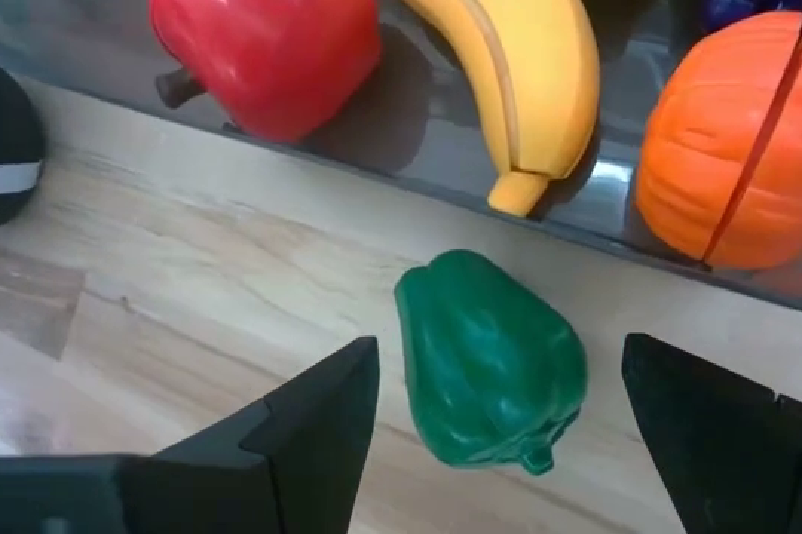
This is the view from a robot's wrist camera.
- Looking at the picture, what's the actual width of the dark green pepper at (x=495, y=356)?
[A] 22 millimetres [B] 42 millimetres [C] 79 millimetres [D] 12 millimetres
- B
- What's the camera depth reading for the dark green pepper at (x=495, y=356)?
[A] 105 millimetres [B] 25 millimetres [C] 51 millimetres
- A
